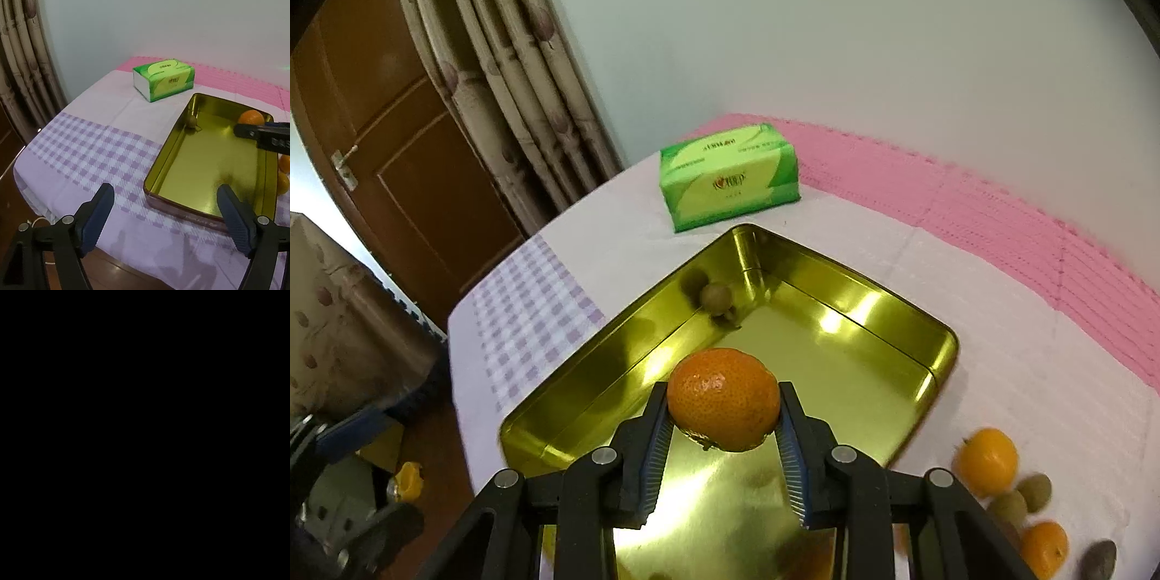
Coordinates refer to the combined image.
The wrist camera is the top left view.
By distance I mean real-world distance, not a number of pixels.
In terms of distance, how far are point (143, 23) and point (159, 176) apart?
55.9 centimetres

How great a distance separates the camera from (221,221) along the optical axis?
0.17m

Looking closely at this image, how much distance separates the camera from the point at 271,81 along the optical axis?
42.3 centimetres

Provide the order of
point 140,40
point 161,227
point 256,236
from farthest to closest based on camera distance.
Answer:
1. point 140,40
2. point 161,227
3. point 256,236

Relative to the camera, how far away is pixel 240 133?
0.19 meters

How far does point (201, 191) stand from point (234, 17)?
0.51 meters

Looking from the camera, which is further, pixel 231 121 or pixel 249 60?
pixel 249 60

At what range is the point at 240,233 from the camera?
67 mm

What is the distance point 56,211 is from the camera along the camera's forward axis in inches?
9.34

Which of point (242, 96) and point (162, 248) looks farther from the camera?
point (242, 96)

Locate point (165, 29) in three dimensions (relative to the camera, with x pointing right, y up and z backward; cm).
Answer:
(6.1, 40.7, -49.4)

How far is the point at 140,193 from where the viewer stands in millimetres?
246

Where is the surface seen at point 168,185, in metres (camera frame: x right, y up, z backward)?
(0.034, -0.061, -0.250)

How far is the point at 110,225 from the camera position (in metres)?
0.22

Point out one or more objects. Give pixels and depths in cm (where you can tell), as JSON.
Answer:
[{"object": "tin", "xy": [164, 158]}, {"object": "orange", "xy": [251, 117], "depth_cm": 21.0}, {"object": "green tissue pack", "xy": [164, 78], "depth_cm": 36.2}]

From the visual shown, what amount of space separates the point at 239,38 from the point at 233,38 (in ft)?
0.07

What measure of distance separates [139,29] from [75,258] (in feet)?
2.24

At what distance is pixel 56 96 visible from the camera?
1.04 meters
